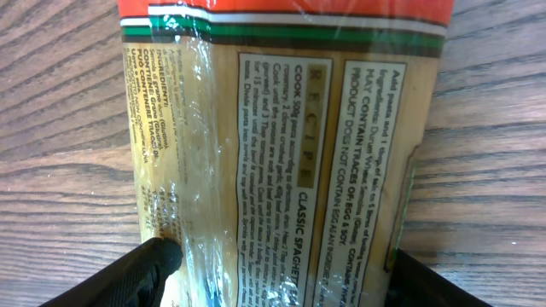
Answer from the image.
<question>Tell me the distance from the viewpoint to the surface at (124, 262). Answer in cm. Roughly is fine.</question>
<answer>7 centimetres</answer>
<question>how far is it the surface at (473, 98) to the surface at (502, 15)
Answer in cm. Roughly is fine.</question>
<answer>2 centimetres</answer>
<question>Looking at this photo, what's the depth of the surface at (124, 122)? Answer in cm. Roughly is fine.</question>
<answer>11 centimetres</answer>
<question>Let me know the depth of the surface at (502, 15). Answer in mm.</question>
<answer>68 millimetres</answer>
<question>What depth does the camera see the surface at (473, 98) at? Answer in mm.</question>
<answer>75 millimetres</answer>
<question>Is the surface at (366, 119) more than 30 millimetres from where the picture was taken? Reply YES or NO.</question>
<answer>YES</answer>
